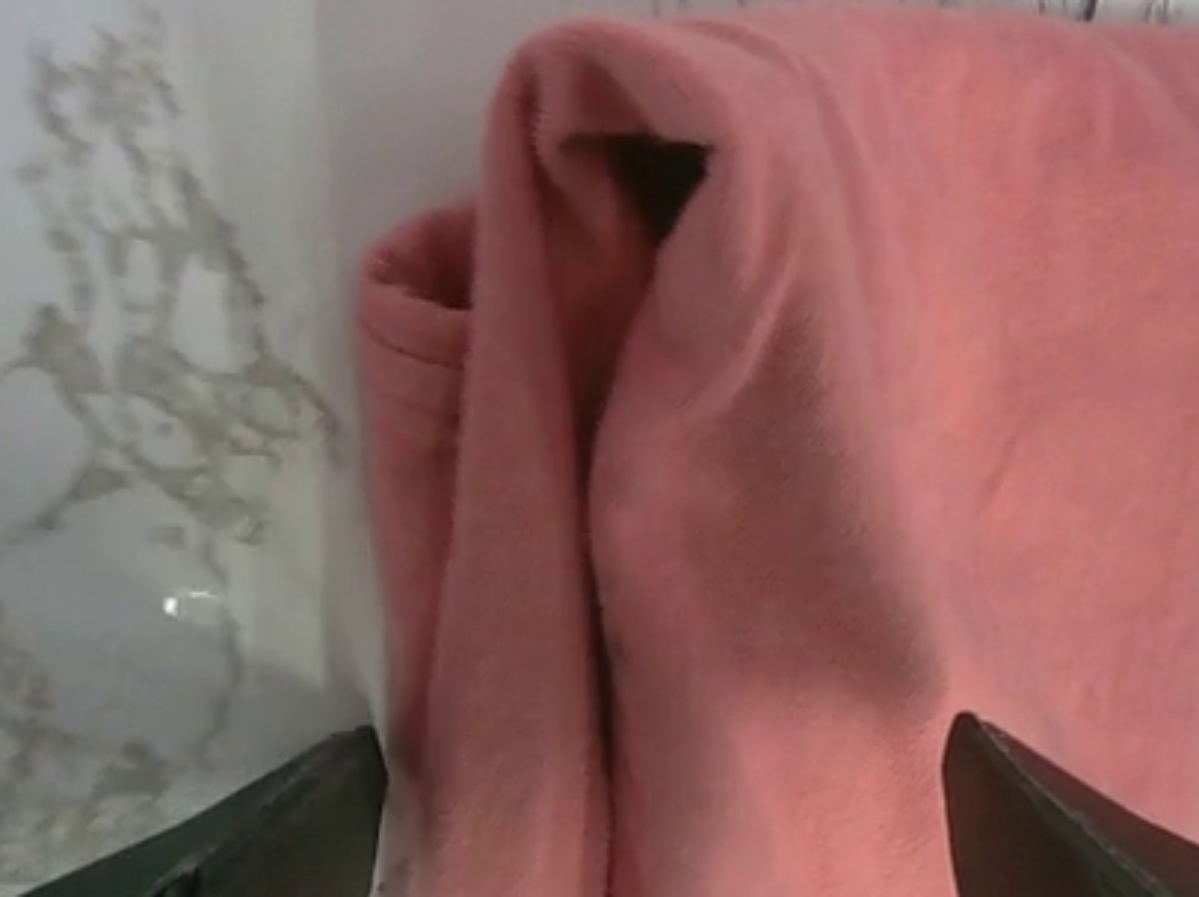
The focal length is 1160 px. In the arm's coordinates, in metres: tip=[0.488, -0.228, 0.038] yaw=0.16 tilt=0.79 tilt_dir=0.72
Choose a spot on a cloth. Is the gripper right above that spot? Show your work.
Cloth: at (774, 472)
Going straight down, the gripper lands at: (655, 747)
Error right in the image: about 0.010 m
Error up in the image: about 0.038 m
Image right, in the arm's axes = (cos(yaw), sin(yaw)) = (cos(0.16), sin(0.16)) = (0.987, 0.159)
Image up, in the arm's axes = (-sin(yaw), cos(yaw)) = (-0.159, 0.987)
Move = error right * image right + error up * image up = 0.010 * (0.987, 0.159) + 0.038 * (-0.159, 0.987) = (0.004, 0.039) m
Target = tip + move = (0.488, -0.228) + (0.004, 0.039) = (0.492, -0.189) m
Distance to move = sqrt(0.004^2 + 0.039^2) = 0.039 m
Lined up (within 0.02 m)? 0.039 >= 0.02, so no
